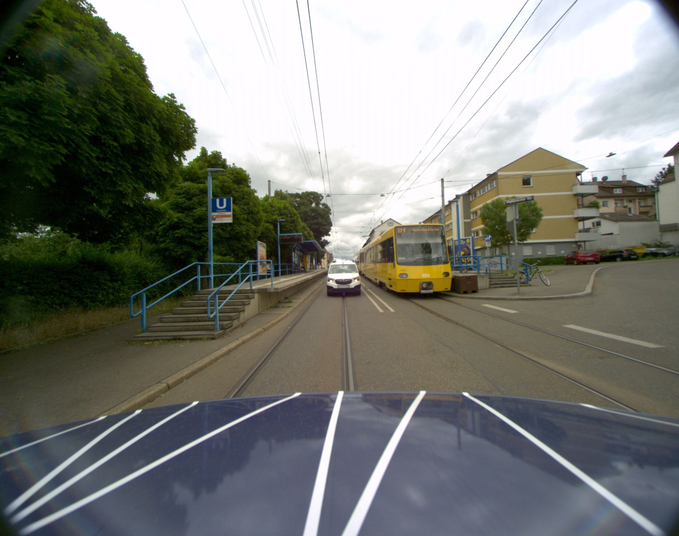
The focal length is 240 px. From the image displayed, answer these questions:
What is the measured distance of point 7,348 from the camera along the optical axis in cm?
509

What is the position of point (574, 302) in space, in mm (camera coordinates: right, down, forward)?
(8019, 1185, 8199)

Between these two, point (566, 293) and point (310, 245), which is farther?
point (310, 245)

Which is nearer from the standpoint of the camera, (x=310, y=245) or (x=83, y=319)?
(x=83, y=319)

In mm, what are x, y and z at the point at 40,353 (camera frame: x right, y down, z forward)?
(-6260, 1788, 5107)

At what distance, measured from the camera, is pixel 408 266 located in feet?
34.5

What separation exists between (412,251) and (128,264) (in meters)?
14.3

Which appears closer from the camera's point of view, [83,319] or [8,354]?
[8,354]

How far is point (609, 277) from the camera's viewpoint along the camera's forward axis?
13.4 m

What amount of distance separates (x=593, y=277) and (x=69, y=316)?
76.9 ft

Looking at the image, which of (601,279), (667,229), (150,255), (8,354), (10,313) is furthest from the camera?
(667,229)

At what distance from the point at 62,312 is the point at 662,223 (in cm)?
6589

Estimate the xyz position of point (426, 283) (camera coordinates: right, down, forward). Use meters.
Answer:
(3.72, 0.65, 10.29)

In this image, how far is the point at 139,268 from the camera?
928 centimetres

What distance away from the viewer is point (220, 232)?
1080cm

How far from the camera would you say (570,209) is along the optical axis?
93.2 ft

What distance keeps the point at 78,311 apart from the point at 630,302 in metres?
17.1

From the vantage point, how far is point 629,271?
15.0 meters

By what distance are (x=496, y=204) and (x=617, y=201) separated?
51747 millimetres

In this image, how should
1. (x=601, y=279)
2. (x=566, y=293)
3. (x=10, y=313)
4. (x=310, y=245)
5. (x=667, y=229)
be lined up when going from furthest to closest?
(x=667, y=229) → (x=310, y=245) → (x=601, y=279) → (x=566, y=293) → (x=10, y=313)

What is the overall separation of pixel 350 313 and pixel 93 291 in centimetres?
805

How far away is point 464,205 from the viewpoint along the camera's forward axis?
116 feet

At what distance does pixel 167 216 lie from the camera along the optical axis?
7.29 metres
